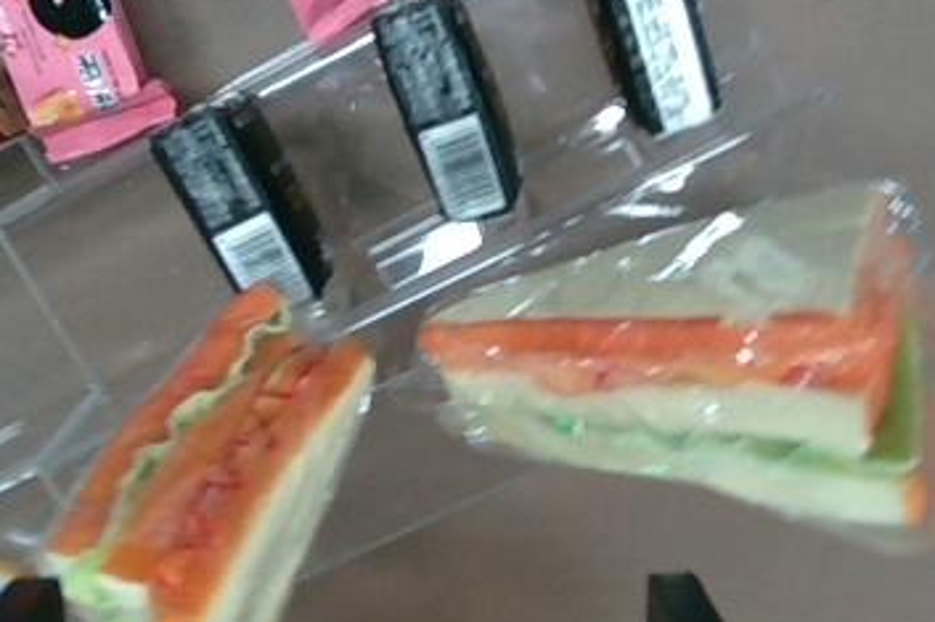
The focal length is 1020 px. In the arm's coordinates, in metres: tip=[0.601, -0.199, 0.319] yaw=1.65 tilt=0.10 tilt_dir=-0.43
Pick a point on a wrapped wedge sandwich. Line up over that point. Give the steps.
Wrapped wedge sandwich: pixel (695, 385)
Spot straight below the gripper: (445, 202)
Gap right in the image ~ 0.070 m
Gap up in the image ~ -0.006 m
Image right, in the arm's axes = (cos(yaw), sin(yaw)) = (cos(1.65), sin(1.65)) = (-0.079, 0.997)
Image up, in the arm's axes = (-sin(yaw), cos(yaw)) = (-0.997, -0.079)
Move = gap right * image right + gap up * image up = 0.070 * (-0.079, 0.997) + (-0.006) * (-0.997, -0.079) = (0.000, 0.070) m
New position = tip + move = (0.601, -0.199) + (0.000, 0.070) = (0.601, -0.129) m
Length of the move = sqrt(0.000**2 + 0.070**2) = 0.070 m
Lined up before moving (within 0.02 m)? 0.070 >= 0.02, so no
